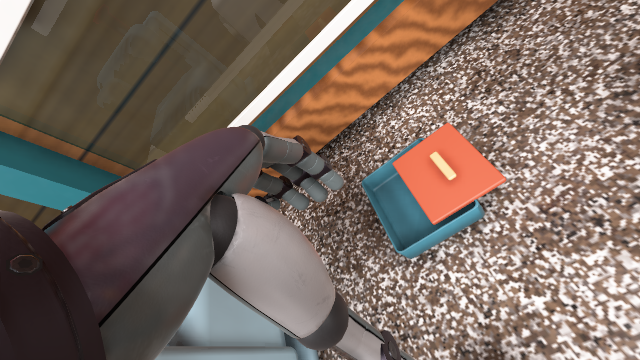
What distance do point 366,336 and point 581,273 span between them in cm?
30.3

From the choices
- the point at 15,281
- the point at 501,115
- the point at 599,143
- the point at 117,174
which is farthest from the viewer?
the point at 117,174

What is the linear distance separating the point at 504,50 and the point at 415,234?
327 millimetres

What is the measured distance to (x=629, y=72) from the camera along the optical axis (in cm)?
32.9

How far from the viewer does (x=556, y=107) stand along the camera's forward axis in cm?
36.2

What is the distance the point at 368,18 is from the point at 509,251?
42.2 cm

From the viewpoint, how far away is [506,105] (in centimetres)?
40.4

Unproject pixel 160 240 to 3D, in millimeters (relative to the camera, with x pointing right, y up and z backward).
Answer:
(-36, -14, -62)

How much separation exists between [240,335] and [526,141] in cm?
46.0

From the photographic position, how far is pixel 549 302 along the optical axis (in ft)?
0.952

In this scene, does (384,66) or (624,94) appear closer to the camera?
(624,94)

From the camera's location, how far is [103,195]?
70mm

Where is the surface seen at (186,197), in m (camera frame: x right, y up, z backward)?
(-0.035, -0.005, -0.073)

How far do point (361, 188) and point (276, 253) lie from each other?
16.99 inches

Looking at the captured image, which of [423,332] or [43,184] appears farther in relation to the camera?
[43,184]

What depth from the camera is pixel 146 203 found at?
2.60 inches

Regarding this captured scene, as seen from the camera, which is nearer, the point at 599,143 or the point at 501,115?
the point at 599,143

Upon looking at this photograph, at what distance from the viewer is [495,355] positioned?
299 millimetres

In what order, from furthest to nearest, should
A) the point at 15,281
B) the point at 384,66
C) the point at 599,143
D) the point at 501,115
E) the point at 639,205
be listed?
1. the point at 384,66
2. the point at 501,115
3. the point at 599,143
4. the point at 639,205
5. the point at 15,281

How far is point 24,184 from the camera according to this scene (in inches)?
18.78

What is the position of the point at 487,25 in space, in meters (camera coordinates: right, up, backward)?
(0.291, 0.268, -0.482)

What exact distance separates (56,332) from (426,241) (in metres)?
0.373

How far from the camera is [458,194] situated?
1.150 feet
